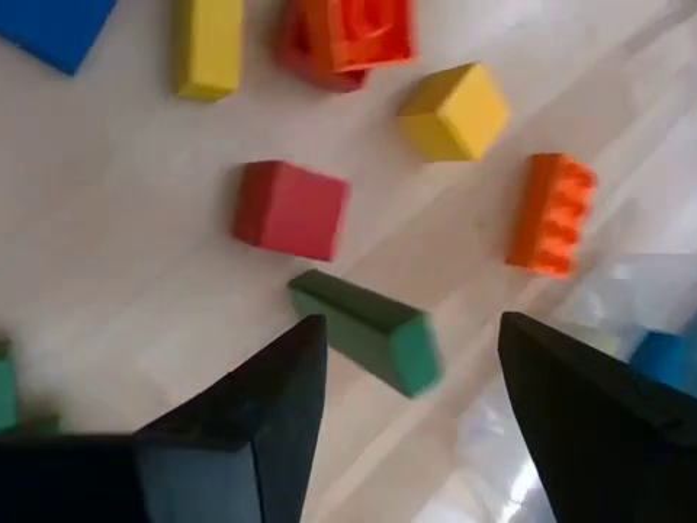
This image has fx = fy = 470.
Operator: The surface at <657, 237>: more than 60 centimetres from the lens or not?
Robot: no
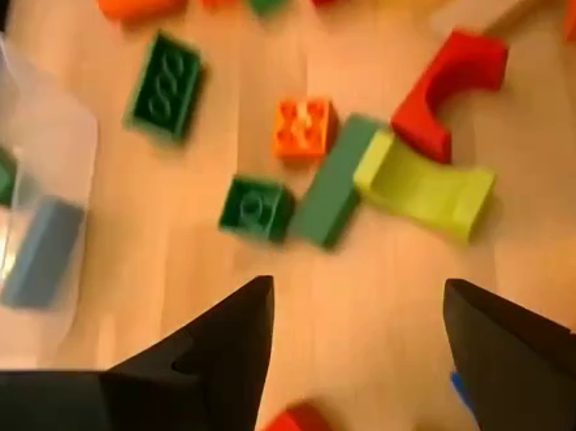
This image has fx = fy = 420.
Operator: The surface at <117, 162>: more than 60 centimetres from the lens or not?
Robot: no
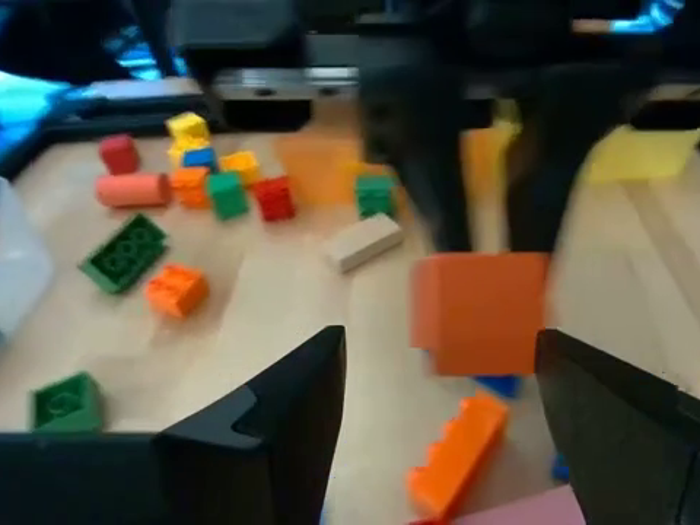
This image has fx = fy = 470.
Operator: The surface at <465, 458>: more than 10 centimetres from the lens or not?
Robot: yes
